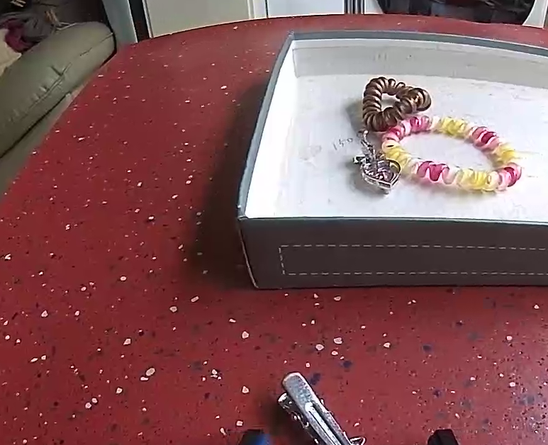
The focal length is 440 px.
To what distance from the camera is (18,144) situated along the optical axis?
0.824 meters

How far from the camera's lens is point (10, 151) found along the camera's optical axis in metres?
0.825

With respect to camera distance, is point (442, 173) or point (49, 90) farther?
point (49, 90)

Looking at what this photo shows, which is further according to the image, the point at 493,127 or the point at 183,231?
the point at 493,127

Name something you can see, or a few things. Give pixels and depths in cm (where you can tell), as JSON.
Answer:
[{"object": "red table", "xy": [96, 305], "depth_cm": 17.7}, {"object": "silver charm", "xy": [376, 170], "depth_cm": 20.0}, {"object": "grey tray", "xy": [522, 262], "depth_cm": 13.9}, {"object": "brown coil tie", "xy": [394, 100]}, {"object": "pink-yellow coil bracelet", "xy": [451, 152]}]

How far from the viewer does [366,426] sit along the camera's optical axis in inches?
4.70

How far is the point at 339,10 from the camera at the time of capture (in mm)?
1240

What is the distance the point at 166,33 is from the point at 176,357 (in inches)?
41.82

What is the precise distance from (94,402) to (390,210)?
0.143 m

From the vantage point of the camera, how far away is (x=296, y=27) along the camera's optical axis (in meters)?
0.432

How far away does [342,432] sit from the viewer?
0.113 meters

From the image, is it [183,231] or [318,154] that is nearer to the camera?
[183,231]

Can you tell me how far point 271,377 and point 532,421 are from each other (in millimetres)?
88

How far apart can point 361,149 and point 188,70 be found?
216mm

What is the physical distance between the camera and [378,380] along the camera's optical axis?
13.1 centimetres

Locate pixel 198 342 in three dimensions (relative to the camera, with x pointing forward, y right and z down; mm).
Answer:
(153, -28, 42)

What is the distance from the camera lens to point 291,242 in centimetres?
14.6

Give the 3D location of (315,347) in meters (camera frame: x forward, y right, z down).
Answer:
(0.144, 0.014, 0.042)
